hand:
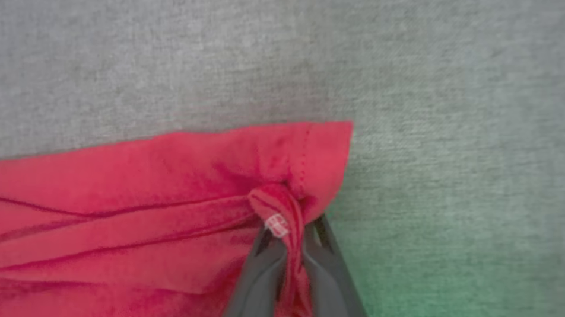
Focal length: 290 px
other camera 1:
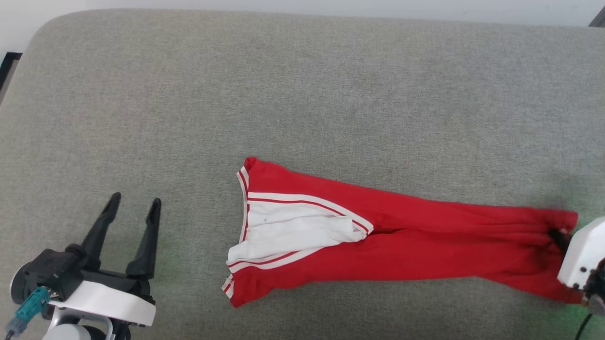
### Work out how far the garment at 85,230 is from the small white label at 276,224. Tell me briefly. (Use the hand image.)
I get 6.7 centimeters.

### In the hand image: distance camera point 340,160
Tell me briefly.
8.4 centimeters, roughly.

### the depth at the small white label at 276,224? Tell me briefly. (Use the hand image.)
Looks like 7.9 centimeters.

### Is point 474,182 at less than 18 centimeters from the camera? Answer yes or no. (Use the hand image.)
yes

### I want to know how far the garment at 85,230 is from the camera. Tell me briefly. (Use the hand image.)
Roughly 9.8 centimeters.

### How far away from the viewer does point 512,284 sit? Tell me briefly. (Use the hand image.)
Roughly 8.6 centimeters from the viewpoint.

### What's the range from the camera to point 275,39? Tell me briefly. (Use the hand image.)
Around 9.8 centimeters.

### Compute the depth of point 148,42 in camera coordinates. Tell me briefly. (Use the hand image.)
Somewhere near 10.5 centimeters.

